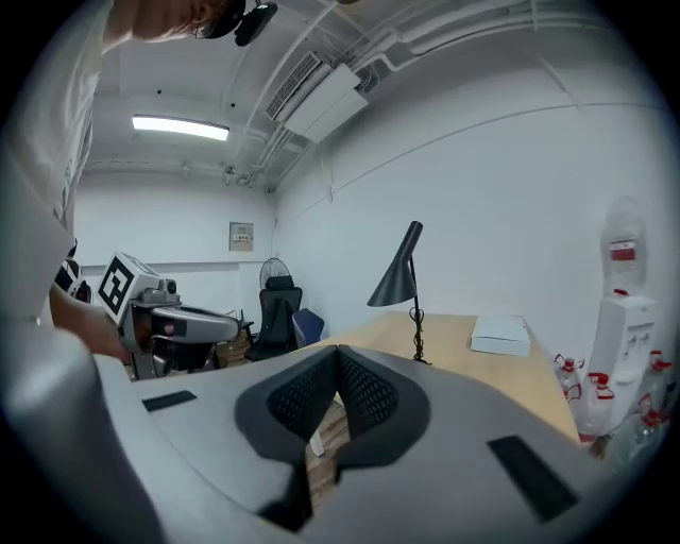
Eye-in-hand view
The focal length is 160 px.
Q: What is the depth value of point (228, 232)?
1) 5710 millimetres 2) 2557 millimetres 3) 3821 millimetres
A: 2
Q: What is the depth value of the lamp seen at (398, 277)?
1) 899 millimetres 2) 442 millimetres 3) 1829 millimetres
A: 2
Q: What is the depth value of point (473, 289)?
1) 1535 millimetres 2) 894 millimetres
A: 2
